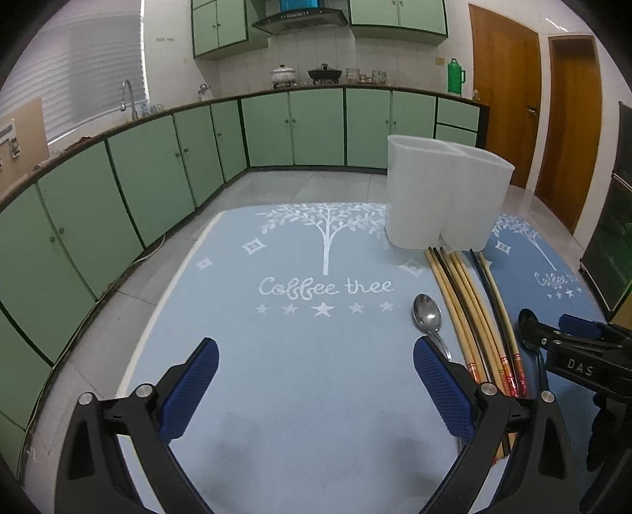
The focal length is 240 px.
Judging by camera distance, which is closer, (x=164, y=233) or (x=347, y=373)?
(x=347, y=373)

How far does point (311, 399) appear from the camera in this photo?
152 millimetres

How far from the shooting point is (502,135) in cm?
168.7

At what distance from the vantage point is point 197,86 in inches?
67.56

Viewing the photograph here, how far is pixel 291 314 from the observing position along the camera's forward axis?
0.694 feet

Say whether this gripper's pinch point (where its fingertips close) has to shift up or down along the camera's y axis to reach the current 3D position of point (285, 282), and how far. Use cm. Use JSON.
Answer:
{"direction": "up", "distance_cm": 2.1}

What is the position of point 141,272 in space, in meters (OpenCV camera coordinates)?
(-0.959, 0.019, 1.083)

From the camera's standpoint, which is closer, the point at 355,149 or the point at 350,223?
the point at 350,223

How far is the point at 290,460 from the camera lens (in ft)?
0.388

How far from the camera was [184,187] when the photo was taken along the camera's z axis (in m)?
1.347

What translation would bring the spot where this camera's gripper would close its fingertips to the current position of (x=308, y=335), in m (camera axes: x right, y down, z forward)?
(-0.006, 0.019, 0.064)

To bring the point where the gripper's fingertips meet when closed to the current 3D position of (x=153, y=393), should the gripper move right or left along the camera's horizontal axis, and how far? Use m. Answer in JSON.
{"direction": "left", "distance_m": 0.054}

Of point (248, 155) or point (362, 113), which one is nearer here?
point (362, 113)

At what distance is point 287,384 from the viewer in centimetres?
16.1

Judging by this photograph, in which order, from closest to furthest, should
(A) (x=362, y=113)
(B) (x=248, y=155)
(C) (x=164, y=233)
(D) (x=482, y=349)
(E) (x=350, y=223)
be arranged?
(D) (x=482, y=349)
(E) (x=350, y=223)
(C) (x=164, y=233)
(A) (x=362, y=113)
(B) (x=248, y=155)

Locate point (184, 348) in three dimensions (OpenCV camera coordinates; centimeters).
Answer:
(-11.6, 7.0, 18.4)

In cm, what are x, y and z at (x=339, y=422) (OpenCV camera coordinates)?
(1.5, 10.2, 13.8)

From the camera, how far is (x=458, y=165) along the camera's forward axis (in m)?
0.196

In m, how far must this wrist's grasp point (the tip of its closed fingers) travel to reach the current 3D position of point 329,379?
0.057

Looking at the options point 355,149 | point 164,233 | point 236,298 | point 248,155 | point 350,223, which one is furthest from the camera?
point 248,155

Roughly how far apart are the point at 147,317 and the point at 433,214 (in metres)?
1.094

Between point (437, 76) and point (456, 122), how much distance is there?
700 mm

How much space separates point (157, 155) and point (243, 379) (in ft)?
4.757

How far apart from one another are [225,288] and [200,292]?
0.029 metres

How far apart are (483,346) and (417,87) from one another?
252.1cm

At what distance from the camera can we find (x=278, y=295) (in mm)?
230

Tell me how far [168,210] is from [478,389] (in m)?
1.594
